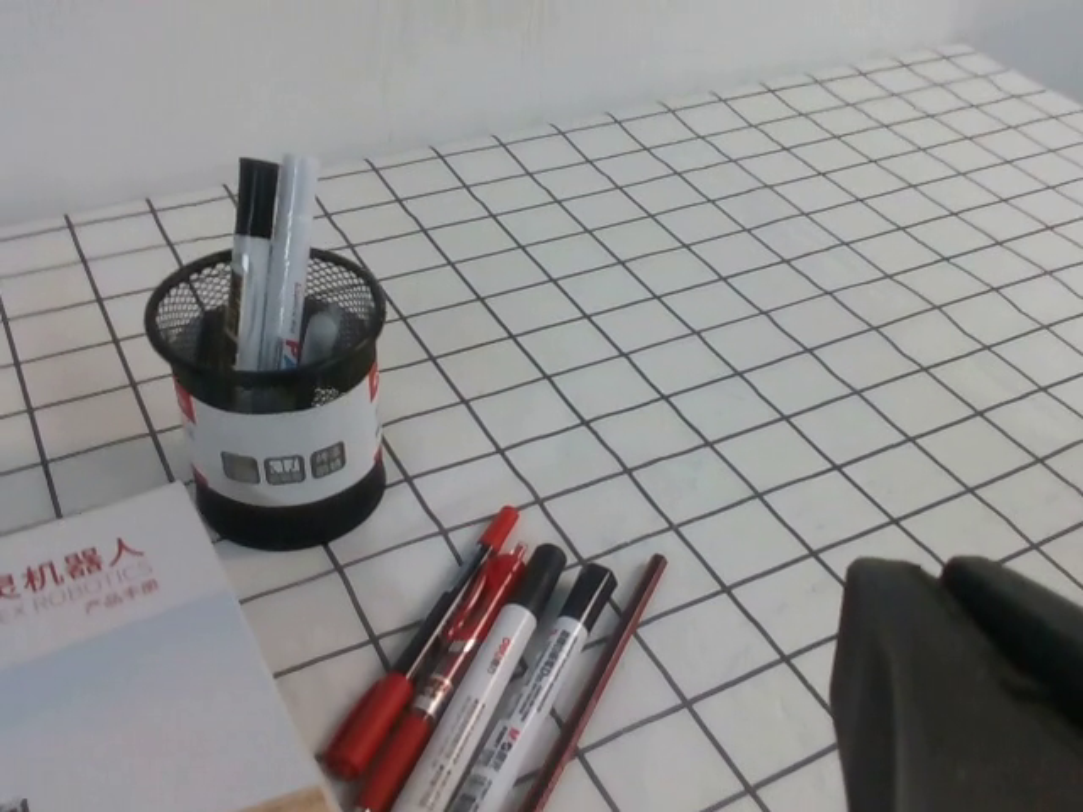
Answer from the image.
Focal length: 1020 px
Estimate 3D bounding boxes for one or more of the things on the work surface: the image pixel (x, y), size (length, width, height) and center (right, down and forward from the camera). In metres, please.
black mesh pen holder: [281, 459], [0.087, 0.077, 0.099], [-0.110, 0.001, 0.433] m

